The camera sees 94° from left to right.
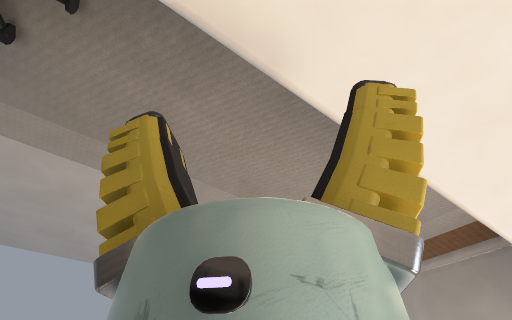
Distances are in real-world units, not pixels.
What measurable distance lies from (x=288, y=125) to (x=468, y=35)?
0.969 m

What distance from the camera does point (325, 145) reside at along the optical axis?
1244 mm

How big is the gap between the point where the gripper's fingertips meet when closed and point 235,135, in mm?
1089

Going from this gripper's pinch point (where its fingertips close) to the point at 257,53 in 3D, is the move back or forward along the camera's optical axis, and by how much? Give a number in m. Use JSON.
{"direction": "forward", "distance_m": 0.077}

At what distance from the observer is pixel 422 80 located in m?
0.211

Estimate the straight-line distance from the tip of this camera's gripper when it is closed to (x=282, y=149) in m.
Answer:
1.157

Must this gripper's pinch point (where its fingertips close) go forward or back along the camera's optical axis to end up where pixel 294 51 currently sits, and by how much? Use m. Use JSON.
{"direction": "forward", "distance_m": 0.076}

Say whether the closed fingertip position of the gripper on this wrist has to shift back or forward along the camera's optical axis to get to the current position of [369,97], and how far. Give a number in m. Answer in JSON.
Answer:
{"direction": "back", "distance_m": 0.024}

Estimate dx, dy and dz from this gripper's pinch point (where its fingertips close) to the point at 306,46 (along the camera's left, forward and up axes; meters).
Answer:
(-0.040, 0.073, 0.076)

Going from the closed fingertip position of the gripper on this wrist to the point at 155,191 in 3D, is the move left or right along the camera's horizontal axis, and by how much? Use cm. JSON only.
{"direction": "left", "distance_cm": 3.3}

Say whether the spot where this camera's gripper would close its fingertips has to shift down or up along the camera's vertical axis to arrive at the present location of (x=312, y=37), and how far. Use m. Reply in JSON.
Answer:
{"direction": "up", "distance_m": 0.081}

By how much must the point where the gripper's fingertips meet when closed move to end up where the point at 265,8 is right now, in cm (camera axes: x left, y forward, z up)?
(-0.6, 5.4, 9.4)

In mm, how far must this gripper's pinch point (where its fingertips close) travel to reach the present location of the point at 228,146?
1143

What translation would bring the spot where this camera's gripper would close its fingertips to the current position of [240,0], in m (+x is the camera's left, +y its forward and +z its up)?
(0.011, 0.051, 0.098)

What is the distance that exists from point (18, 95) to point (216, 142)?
869 mm

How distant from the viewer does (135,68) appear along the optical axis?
949mm

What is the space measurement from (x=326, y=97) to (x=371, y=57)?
4.7cm

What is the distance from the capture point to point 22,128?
1.170 metres

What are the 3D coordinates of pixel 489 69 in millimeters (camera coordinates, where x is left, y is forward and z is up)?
(-199, 204, 77)

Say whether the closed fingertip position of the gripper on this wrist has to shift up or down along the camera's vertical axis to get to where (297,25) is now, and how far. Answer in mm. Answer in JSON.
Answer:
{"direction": "up", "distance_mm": 87}
